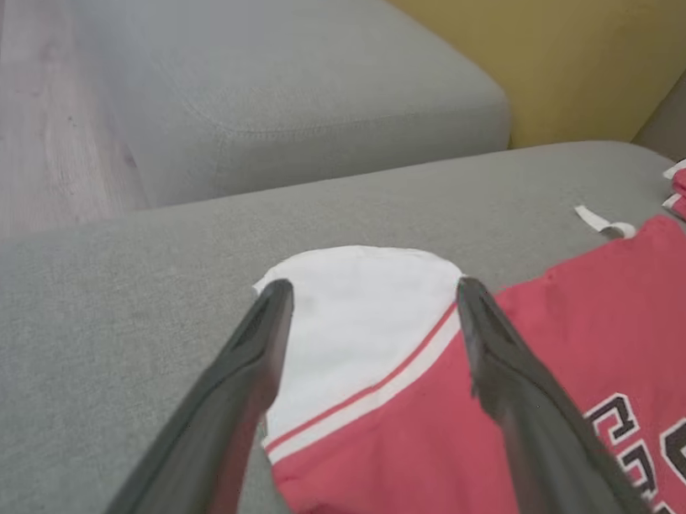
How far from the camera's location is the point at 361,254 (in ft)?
0.897

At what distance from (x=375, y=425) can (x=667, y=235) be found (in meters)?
0.351

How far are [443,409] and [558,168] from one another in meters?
0.360

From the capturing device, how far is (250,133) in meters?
0.469

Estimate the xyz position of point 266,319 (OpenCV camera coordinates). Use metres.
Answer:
(-0.017, 0.014, 0.093)

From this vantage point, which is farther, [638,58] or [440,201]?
[638,58]

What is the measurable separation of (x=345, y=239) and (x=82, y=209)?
0.685 metres

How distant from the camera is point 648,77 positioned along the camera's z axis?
0.662 metres

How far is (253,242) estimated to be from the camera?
289 millimetres

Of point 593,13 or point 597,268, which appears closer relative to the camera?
point 597,268

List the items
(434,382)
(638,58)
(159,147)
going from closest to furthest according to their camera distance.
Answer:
(434,382) < (159,147) < (638,58)

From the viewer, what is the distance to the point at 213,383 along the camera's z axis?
0.249 feet

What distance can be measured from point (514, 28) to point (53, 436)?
2.727ft

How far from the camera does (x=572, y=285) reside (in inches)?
11.83

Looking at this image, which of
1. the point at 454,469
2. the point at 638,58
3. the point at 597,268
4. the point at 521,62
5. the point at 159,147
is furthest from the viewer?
the point at 521,62

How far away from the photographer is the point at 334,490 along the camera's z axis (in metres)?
0.177

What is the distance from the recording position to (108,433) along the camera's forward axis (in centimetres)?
18.9

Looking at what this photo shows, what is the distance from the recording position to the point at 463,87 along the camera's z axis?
0.636 metres

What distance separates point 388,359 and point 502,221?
0.628 ft

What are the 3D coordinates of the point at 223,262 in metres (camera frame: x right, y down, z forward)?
(-0.077, 0.003, 0.272)

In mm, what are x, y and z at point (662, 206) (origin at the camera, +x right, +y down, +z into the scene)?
(359, -58, 434)

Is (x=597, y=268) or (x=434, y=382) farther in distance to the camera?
(x=597, y=268)

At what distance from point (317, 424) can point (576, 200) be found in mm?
352
